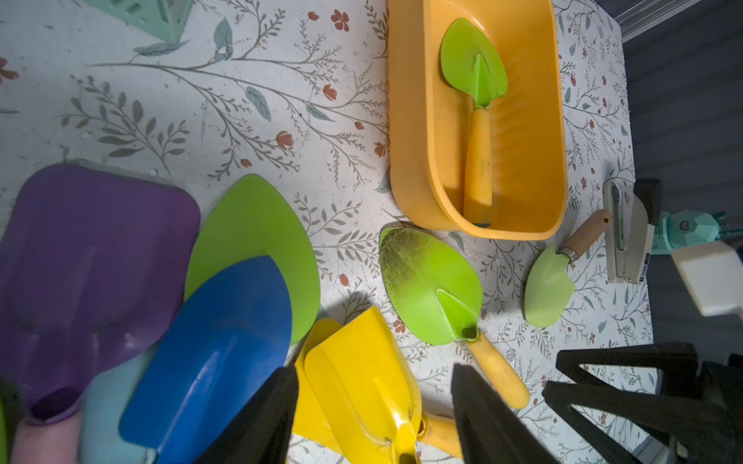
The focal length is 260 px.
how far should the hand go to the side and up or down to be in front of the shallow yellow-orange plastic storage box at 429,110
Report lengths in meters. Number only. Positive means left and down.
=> (-0.04, -0.08)
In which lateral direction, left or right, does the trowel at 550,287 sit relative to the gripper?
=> right
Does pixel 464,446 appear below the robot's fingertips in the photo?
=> yes
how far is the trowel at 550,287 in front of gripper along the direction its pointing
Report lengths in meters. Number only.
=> 0.18
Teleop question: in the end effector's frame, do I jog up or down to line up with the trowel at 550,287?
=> down
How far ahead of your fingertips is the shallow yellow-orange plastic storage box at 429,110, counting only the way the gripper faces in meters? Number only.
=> 0.11
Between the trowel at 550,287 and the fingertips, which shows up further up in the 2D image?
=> the trowel at 550,287
